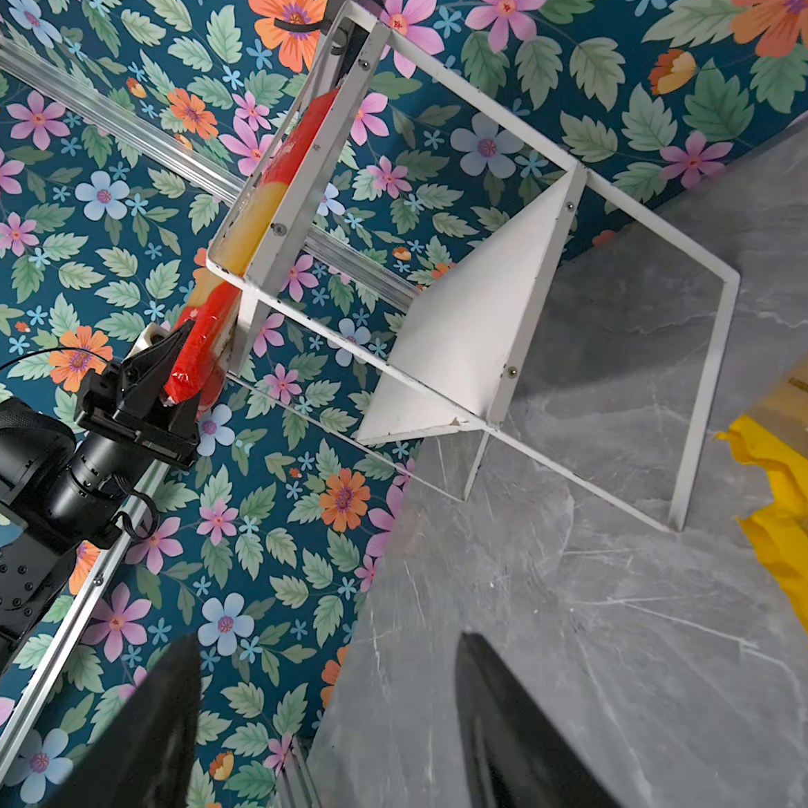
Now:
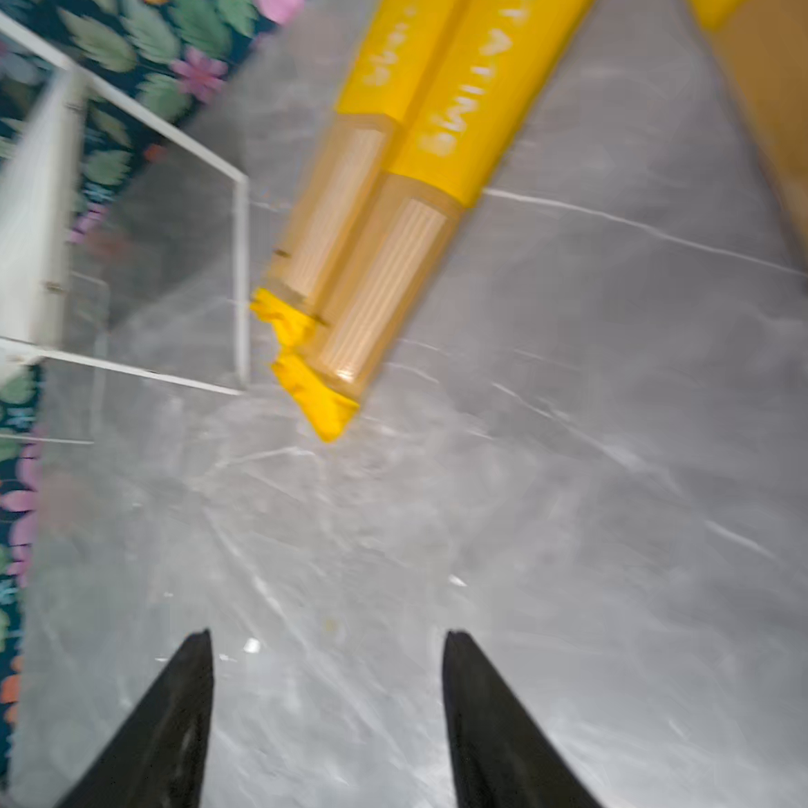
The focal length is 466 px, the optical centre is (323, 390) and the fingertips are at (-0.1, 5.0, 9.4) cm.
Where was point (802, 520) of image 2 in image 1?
out of view
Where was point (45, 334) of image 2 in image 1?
[494, 413]
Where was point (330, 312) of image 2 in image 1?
out of view
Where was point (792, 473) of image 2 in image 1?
out of view
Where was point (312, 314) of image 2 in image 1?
out of view
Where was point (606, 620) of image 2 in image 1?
out of view
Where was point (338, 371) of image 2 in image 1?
out of view
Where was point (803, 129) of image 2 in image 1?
out of view
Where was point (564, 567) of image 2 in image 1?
out of view
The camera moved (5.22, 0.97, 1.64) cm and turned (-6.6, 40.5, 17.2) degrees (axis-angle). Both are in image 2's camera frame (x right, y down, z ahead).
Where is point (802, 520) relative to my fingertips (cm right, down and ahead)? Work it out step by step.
Match in image 1: out of view, so can't triangulate
Estimated depth ≈ 17.0 cm
Right of the camera ≈ 17.5 cm
Down from the camera ≈ 4.5 cm
From the fingertips = (right, down, depth) - fingertips = (17.5, 4.5, 17.0) - (-0.1, 5.0, 9.4) = (17.6, -0.5, 7.6) cm
Between the fingers? no
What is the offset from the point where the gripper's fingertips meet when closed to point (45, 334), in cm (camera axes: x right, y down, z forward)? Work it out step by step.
Match in image 1: (494, 413)
Lens distortion: small
Corrected for the turn = (494, 413) rotated by (6.6, -40.5, -17.2) degrees = (145, 357)
Parallax in x = 145 - 45 = 100 px
Pixels from centre = 145 - 323 = -178 px
Depth = (focal length * move right - pixels from centre * move ahead) / parallax = (466 * 5.22 - (-178) * 1.64) / 100 = (2432.52 - (-291.92)) / 100 = 2724.44 / 100 = 27.2 cm
Right of the camera ≈ -16.3 cm
Down from the camera ≈ -3.0 cm
From the fingertips = (right, down, depth) - fingertips = (-16.3, -3.0, 27.2) - (-0.1, 5.0, 9.4) = (-16.2, -8.0, 17.8) cm
Between the fingers? no
